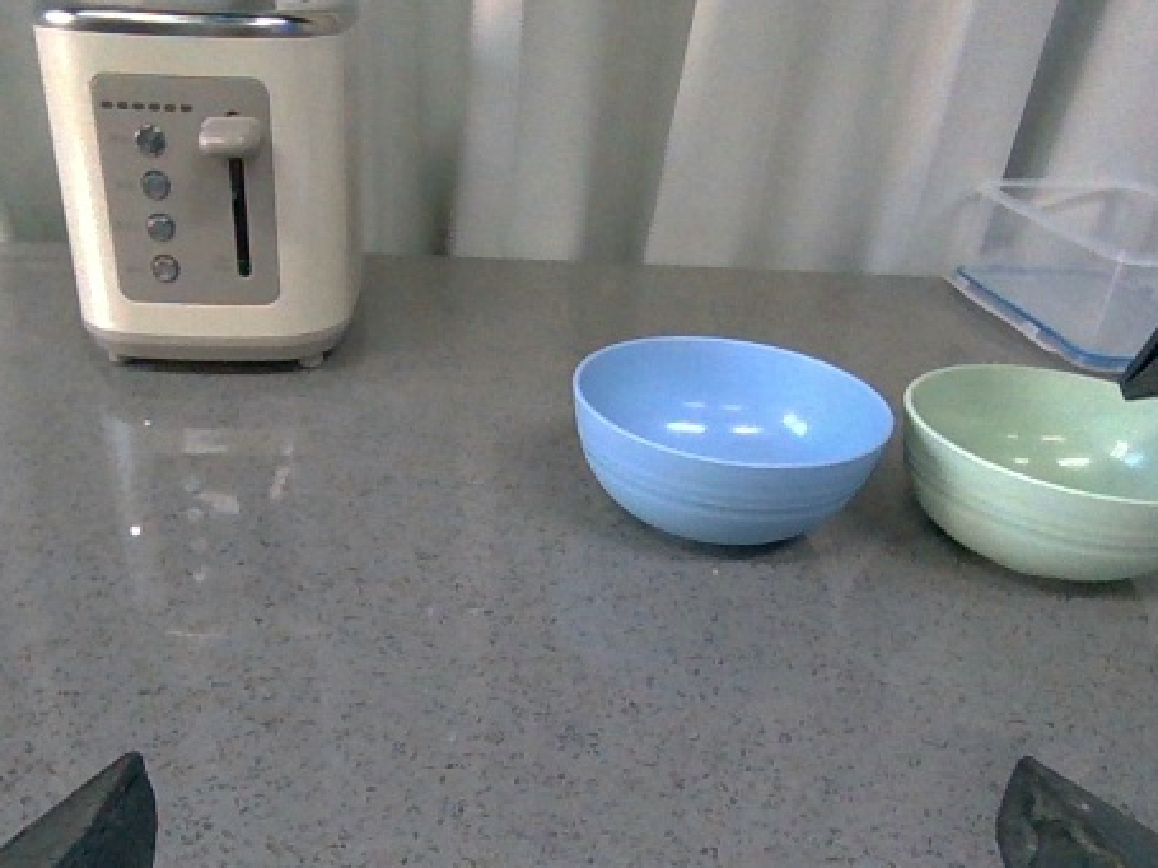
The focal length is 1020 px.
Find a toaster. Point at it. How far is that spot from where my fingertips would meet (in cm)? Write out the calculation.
Where the fingertips would meet: at (561, 794), depth ≈ 10.2 cm
Toaster: at (199, 174), depth ≈ 49.4 cm
Forward = object depth - fingertip depth = 49.4 - 10.2 = 39.2 cm
Right of the fingertips ≈ -14.2 cm
Down from the fingertips ≈ -22.0 cm
Straight-line distance = √(forward² + right² + down²) = √(39.2² + (-14.2)² + (-22.0)²) = 47.1 cm
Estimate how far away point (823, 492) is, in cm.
39.0
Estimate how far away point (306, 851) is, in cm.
28.1
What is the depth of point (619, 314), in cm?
69.9
